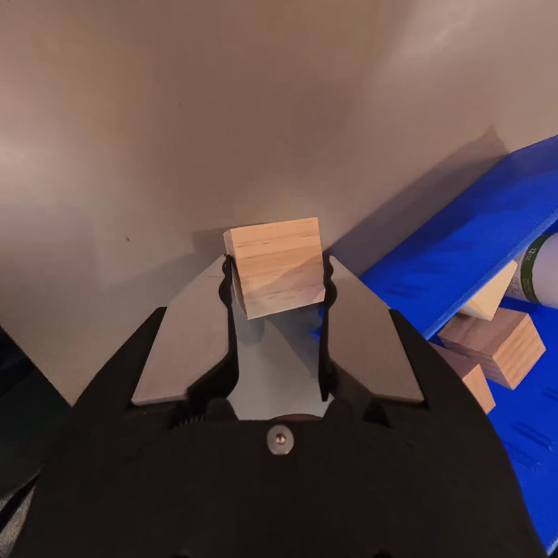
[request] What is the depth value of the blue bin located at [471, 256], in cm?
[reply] Roughly 13 cm from the viewpoint.
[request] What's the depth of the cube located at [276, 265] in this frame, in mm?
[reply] About 133 mm from the camera.
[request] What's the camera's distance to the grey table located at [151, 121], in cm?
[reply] That's 15 cm.
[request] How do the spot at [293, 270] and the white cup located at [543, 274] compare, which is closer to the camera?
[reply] the spot at [293, 270]
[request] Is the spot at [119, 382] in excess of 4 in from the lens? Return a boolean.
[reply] False
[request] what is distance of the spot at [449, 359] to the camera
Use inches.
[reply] Roughly 8 in from the viewpoint.
